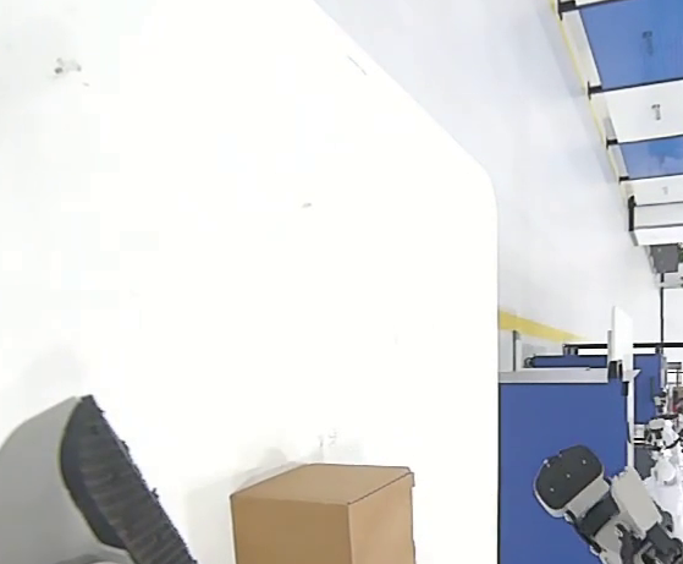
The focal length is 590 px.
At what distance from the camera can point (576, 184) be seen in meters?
4.662

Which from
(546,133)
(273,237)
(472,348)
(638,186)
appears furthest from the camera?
(638,186)

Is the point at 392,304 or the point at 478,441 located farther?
the point at 478,441

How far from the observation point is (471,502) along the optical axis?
2.184ft

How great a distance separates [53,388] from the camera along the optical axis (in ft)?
0.864

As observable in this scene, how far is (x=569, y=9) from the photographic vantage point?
433.9 centimetres

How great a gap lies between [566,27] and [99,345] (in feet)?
16.647

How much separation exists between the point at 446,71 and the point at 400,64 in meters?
0.427

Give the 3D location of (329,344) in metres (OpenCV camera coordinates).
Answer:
(-0.009, 0.046, 0.445)

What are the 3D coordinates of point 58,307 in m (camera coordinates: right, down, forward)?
(-0.116, 0.012, 0.271)

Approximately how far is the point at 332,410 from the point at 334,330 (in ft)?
0.195

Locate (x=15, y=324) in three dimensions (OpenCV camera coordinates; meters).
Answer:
(-0.126, 0.018, 0.255)

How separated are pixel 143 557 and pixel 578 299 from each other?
4.909 m

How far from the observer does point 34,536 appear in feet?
0.286

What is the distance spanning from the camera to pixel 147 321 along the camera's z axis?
1.016 ft

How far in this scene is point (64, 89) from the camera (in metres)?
0.287

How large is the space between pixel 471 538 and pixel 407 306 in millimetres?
316

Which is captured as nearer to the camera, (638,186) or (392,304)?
(392,304)

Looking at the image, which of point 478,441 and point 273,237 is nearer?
point 273,237

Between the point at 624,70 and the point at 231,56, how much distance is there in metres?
5.290

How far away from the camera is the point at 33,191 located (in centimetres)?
26.9

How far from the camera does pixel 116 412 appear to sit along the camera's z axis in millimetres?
287

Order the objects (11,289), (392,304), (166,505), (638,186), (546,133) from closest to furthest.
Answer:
(11,289), (166,505), (392,304), (546,133), (638,186)
